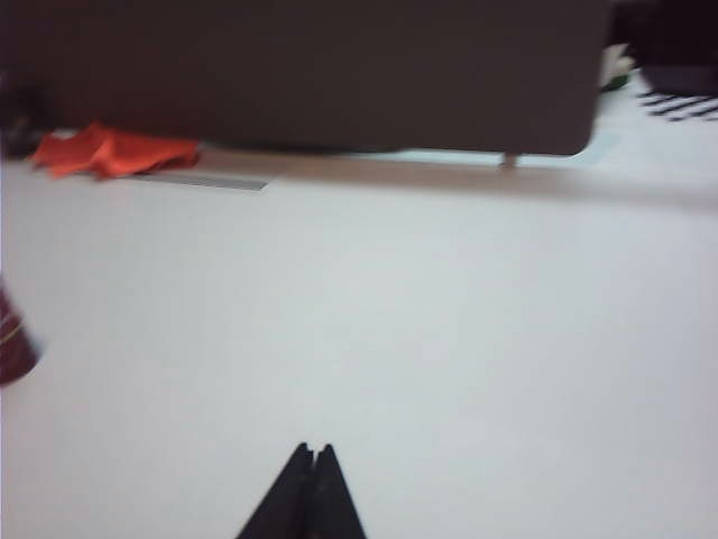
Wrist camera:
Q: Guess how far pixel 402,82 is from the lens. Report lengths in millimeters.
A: approximately 685 mm
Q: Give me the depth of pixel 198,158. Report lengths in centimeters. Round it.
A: approximately 81 cm
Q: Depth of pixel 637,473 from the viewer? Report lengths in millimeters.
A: approximately 297 mm
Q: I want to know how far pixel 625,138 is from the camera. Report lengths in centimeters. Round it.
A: approximately 81 cm
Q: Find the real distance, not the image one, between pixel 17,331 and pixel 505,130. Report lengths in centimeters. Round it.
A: approximately 59 cm
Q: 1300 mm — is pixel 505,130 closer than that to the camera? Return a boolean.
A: true
